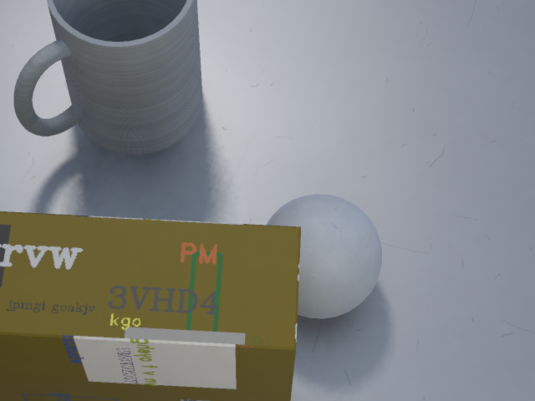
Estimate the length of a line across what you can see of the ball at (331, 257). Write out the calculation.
True size ≈ 6.4 cm
Edges: (310, 195), (350, 310)
Size in the image = √((350 − 310)² + (310 − 195)²) = 122 px
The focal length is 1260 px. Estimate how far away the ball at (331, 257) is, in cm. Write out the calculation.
Distance from the camera = focal length × true size ÷ size in the image = 1260 × 6.4 ÷ 122 = 66.1 cm
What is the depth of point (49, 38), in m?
0.775
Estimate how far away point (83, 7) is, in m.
0.715
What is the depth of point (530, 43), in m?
0.779
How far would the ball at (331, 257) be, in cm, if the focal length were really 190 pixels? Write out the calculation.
Distance from the camera = focal length × true size ÷ size in the image = 190 × 6.4 ÷ 122 = 10.0 cm
